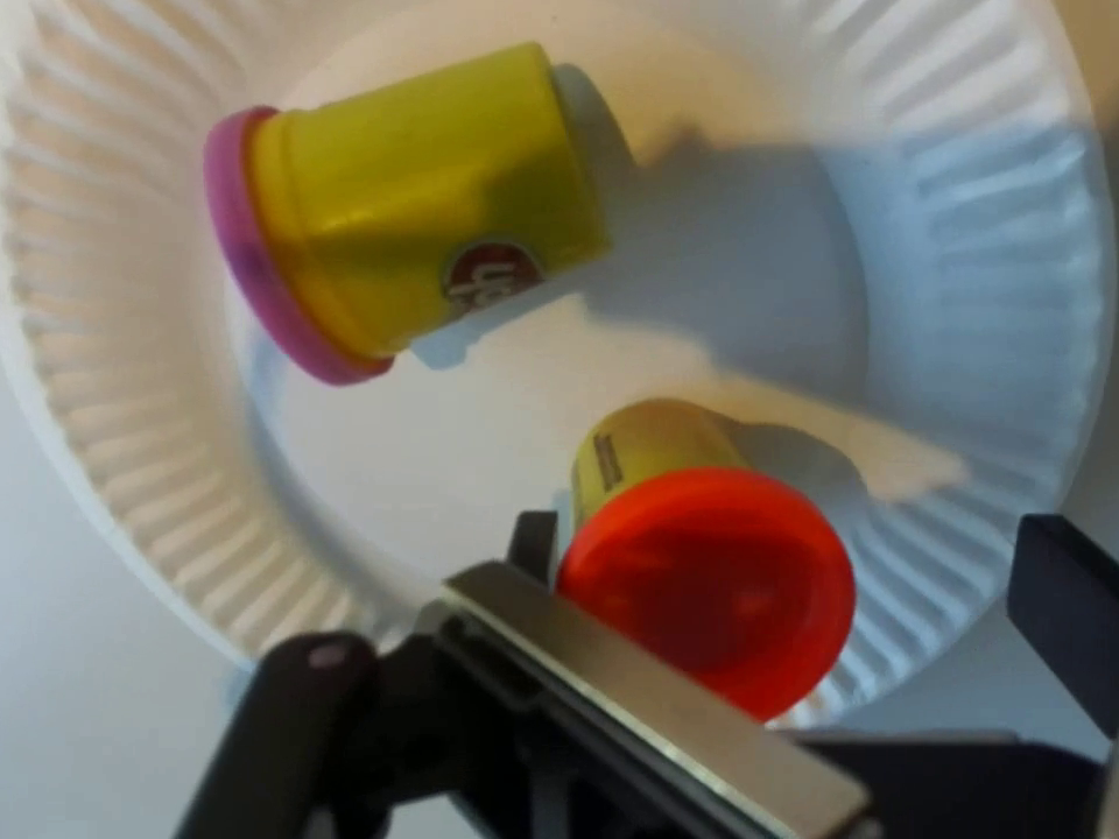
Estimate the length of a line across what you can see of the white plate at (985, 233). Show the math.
Physical size ≈ 22.1 cm
Edge pixels: (6, 362), (1103, 362)
Apparent size = 1103 − 6 = 1097 px
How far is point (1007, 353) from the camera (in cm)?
16.0
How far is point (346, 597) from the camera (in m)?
0.215
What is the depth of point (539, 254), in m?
0.142
